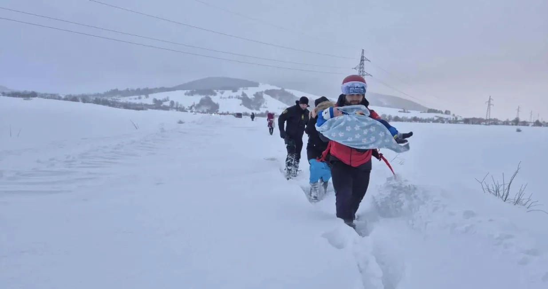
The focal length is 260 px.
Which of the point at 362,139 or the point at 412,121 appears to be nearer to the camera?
the point at 362,139

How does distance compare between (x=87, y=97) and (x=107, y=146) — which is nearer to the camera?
(x=107, y=146)

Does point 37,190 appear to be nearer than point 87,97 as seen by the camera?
Yes

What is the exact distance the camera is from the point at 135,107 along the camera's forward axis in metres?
39.6

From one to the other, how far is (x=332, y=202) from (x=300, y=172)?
201 cm

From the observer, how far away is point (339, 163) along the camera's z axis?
2.84 m

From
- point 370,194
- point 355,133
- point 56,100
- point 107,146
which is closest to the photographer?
point 355,133

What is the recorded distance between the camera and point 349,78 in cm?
278

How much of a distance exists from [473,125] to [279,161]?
90.4 feet

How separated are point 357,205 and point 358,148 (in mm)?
706

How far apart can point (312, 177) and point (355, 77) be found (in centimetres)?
170

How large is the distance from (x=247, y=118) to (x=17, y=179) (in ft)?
155

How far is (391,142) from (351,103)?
0.58m

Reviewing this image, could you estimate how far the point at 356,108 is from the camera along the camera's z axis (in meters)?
2.70

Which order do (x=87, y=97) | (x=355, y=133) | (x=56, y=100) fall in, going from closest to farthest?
(x=355, y=133) < (x=56, y=100) < (x=87, y=97)

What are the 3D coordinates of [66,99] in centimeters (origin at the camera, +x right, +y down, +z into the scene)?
(-2409, -522, 3061)

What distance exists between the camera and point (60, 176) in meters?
3.76

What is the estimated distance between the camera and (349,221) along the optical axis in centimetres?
273

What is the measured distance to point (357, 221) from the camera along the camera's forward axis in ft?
9.89

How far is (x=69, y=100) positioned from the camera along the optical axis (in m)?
29.0

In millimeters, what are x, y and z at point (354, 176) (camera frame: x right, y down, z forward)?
(873, 343, 2852)

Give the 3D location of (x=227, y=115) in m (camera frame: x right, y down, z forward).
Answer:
(-9.77, -6.09, 55.31)

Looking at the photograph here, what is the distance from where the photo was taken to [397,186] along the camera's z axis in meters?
3.32
